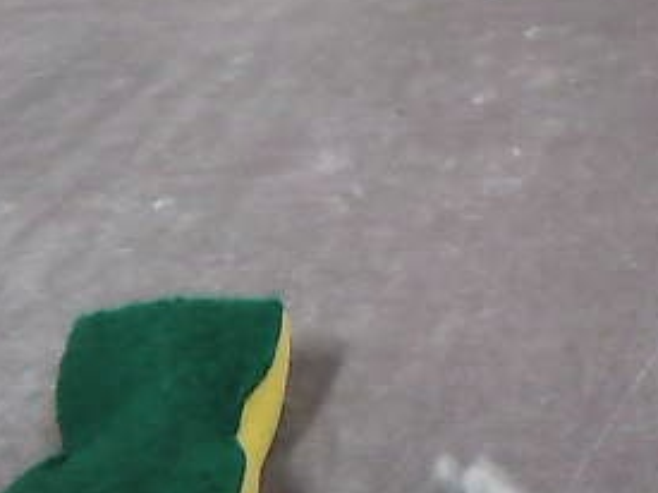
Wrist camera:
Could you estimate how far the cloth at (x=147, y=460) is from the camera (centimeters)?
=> The cloth at (x=147, y=460) is at a depth of 28.5 cm.
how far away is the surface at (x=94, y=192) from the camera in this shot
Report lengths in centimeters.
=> From the lens, the surface at (x=94, y=192) is about 50.7 cm away.
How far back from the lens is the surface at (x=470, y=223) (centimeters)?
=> The surface at (x=470, y=223) has a depth from the camera of 41.9 cm.
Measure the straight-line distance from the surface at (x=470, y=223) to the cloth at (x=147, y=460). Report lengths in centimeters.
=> The real-world distance between the surface at (x=470, y=223) and the cloth at (x=147, y=460) is approximately 18.1 cm.
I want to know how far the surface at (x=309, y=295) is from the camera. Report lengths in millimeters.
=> Relative to the camera, the surface at (x=309, y=295) sits at a depth of 398 mm.
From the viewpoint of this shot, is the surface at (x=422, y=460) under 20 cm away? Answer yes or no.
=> No
